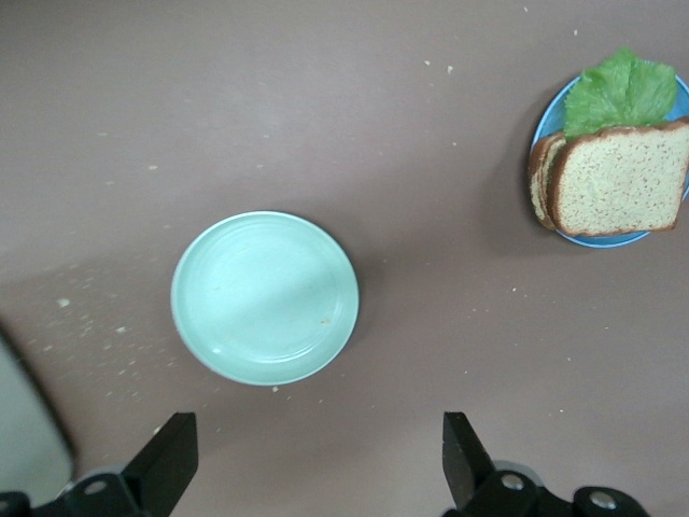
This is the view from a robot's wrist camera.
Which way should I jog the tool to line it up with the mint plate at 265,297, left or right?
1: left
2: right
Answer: 1
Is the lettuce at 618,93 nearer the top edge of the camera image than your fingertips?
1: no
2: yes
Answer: 2
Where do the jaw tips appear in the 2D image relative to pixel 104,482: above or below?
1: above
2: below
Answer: 1
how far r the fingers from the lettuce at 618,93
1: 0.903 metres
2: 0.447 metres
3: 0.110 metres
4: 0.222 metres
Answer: 2
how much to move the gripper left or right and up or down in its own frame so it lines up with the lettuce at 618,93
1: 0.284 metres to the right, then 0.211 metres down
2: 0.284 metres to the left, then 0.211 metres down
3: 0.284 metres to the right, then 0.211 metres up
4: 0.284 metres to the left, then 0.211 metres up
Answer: 3
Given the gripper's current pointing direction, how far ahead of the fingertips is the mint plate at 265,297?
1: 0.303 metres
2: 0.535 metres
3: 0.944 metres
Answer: 1
